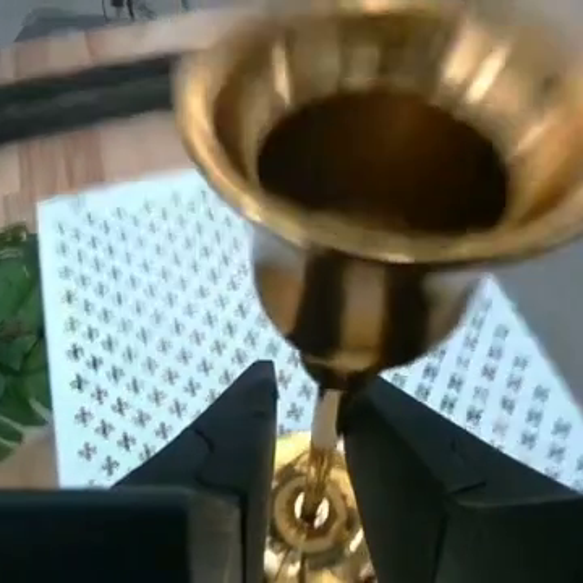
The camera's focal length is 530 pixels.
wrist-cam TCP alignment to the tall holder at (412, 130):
1.5 centimeters right, then 5.1 centimeters up.
